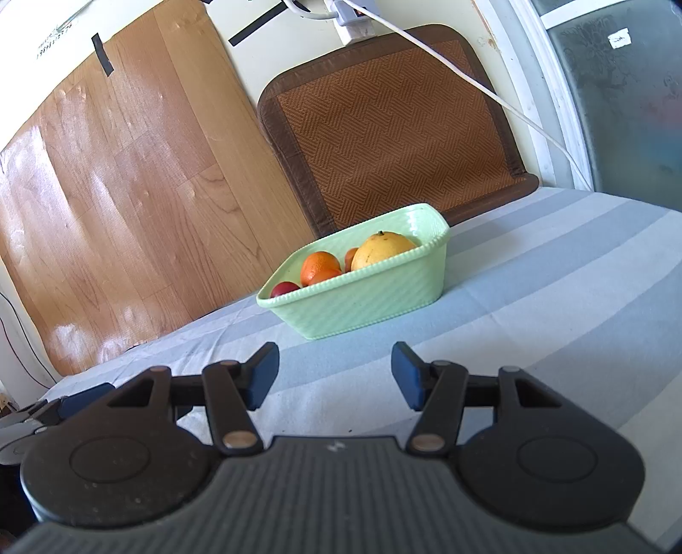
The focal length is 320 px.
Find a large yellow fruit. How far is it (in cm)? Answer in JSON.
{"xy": [386, 249], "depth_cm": 24.2}
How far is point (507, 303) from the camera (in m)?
0.20
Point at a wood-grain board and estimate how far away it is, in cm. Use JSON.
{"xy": [128, 171], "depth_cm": 45.5}
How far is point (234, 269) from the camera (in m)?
0.52
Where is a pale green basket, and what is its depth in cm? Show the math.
Position in the image: (362, 298)
Endpoints: (268, 310), (446, 244)
Apparent span = sqrt((446 - 268)^2 + (310 - 244)^2) = 190 px
Physical span: about 14.7 cm
Depth = focal length * physical span / apparent span = 320 * 14.7 / 190 = 24.8 cm
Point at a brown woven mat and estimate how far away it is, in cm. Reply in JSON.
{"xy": [392, 124], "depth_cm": 44.0}
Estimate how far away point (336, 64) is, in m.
0.40
